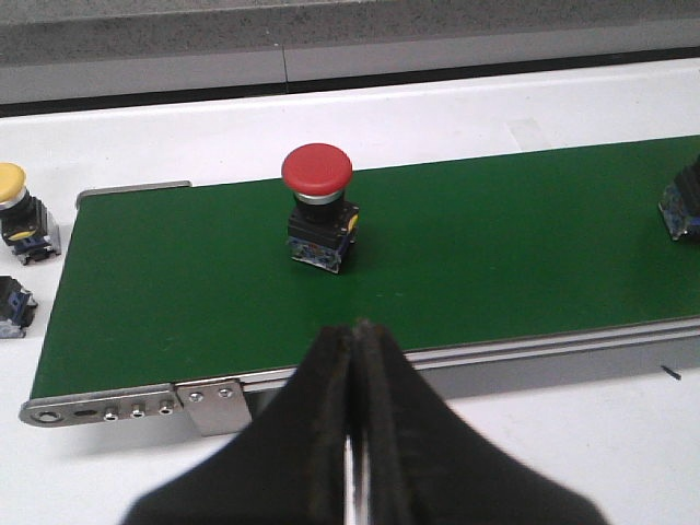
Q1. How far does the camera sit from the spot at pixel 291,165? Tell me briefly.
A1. The spot at pixel 291,165 is at a depth of 284 mm.

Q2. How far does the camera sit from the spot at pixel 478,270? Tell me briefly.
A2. The spot at pixel 478,270 is at a depth of 331 mm.

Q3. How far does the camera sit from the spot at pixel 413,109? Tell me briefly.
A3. The spot at pixel 413,109 is at a depth of 544 mm.

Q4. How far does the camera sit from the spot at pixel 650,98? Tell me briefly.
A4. The spot at pixel 650,98 is at a depth of 553 mm.

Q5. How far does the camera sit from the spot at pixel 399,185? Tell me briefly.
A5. The spot at pixel 399,185 is at a depth of 379 mm.

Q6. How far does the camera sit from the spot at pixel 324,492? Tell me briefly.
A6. The spot at pixel 324,492 is at a depth of 60 mm.

